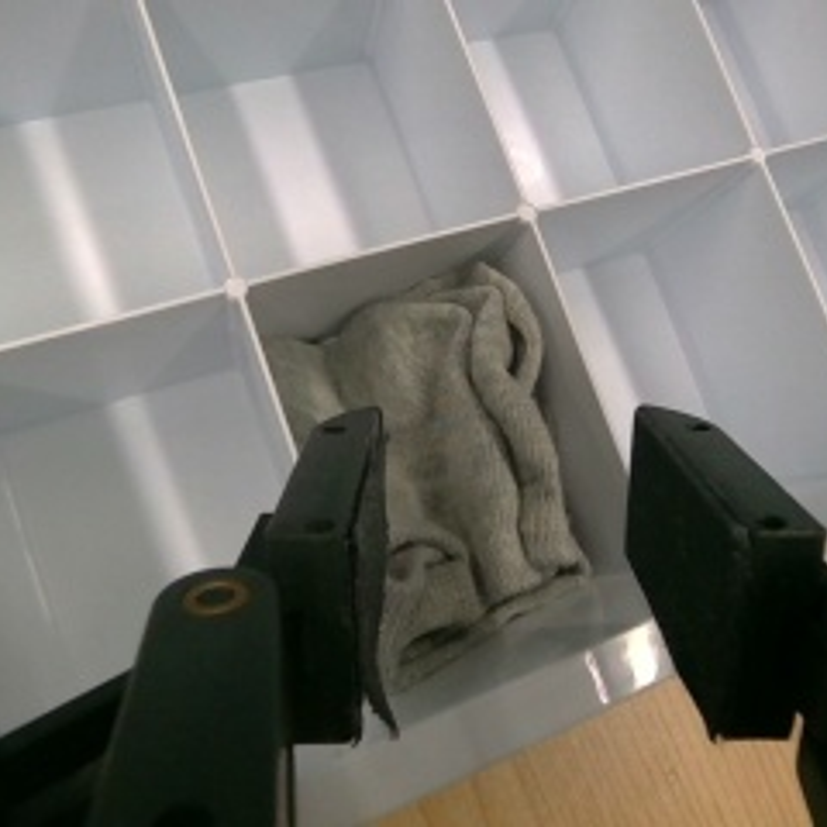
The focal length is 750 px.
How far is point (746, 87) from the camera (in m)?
0.242
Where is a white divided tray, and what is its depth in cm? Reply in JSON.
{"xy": [821, 205], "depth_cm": 22.6}
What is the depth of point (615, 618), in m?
0.116
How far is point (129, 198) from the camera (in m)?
0.184
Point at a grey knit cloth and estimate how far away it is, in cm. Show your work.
Location: (435, 353)
Opposite edges: (385, 300), (506, 619)
Span in the image = sqrt((506 - 385)^2 + (619 - 300)^2) = 341 px
True span ≈ 7.1 cm
Distance from the camera = focal length * true span / span in the image = 750 * 7.1 / 341 = 15.6 cm
